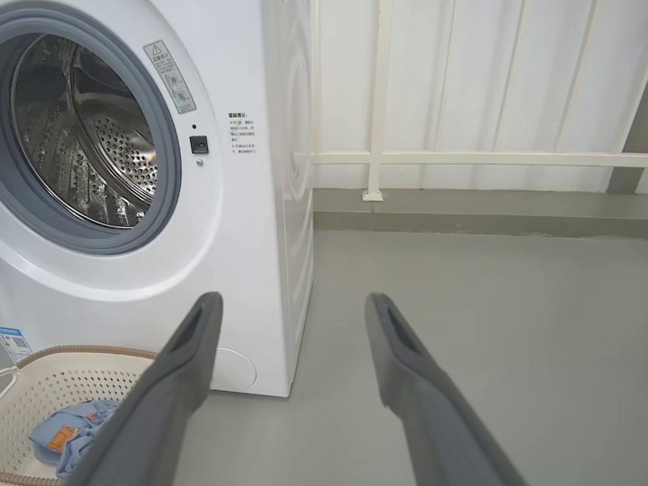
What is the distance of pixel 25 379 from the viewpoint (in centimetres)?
51.4

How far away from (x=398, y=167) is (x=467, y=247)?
39.0 cm

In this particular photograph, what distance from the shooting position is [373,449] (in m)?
0.558

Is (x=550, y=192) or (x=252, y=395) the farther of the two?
(x=550, y=192)

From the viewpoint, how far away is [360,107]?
1168mm

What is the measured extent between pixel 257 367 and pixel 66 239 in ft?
1.175

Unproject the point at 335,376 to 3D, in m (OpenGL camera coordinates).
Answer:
(0.019, -0.249, -0.683)

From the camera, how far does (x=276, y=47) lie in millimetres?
399

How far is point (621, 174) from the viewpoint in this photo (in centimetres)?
129.2

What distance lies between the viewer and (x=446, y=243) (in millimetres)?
1154

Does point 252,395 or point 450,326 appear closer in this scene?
point 252,395

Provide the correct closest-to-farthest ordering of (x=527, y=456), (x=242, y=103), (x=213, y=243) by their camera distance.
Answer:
1. (x=242, y=103)
2. (x=213, y=243)
3. (x=527, y=456)

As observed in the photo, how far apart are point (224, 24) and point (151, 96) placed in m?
0.123

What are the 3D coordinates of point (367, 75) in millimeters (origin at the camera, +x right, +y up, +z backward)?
(129, 509, -1121)

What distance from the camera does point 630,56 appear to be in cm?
108.6

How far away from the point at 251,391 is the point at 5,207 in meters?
0.486

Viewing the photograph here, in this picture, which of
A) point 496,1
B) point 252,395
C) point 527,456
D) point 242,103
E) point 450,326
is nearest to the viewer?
point 242,103

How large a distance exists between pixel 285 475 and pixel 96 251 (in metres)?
0.435

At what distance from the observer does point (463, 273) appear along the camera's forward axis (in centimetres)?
100.7

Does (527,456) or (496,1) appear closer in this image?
(527,456)

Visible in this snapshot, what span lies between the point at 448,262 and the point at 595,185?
2.292 ft

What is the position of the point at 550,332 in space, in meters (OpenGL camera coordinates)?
(0.467, -0.186, -0.802)

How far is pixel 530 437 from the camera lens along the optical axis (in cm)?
58.2
